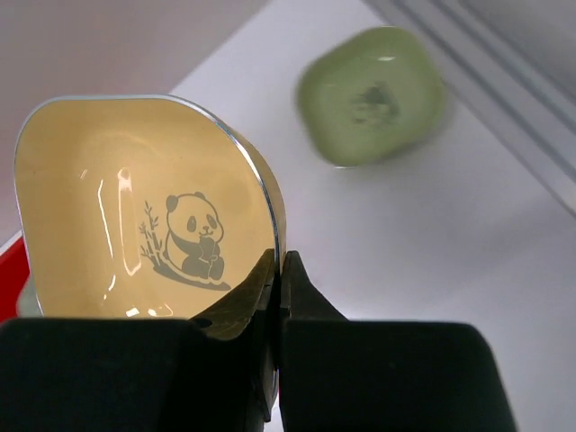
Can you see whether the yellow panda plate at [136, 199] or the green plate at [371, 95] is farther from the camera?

The green plate.

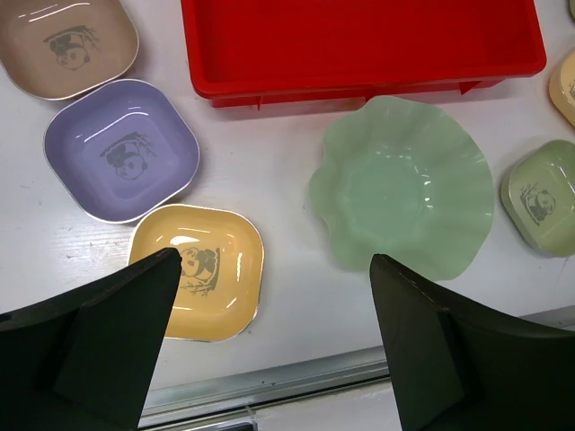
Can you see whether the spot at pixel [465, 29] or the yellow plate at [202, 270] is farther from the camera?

The spot at pixel [465, 29].

